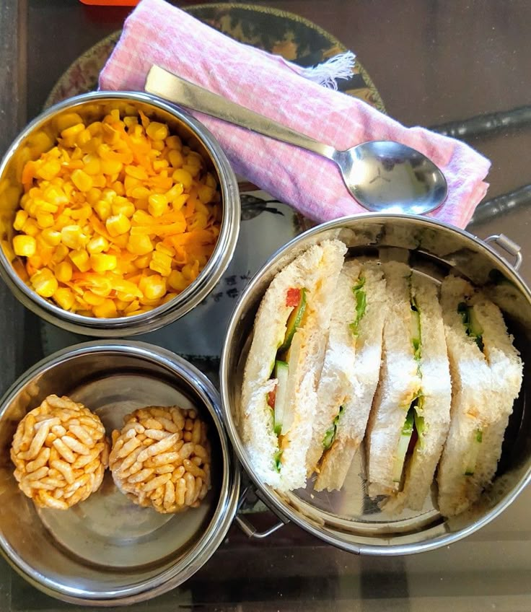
[request] Between the two, the metal spoon near x=356, y=165 and the white bread slice near x=300, y=372, which is the larger?
[reply] The metal spoon wins.
[request] Find the distance between the white bread slice near x=300, y=372 and the camera. (in centimeters)
[reply] Maybe 43.2 centimetres.
[request] How wide is the brown puffed rice ball near x=60, y=453, for grasping purposes (centimeters)?
[reply] About 5.0 centimetres across.
[request] Jaw opening for the sweet corn and carrot salad near x=115, y=216 (centimeters)?
[reply] I'd estimate 11.1 centimetres.
[request] I want to know how far the metal spoon near x=356, y=165 is from the camera. (in centimeters)
[reply] Depth: 46.8 centimetres.
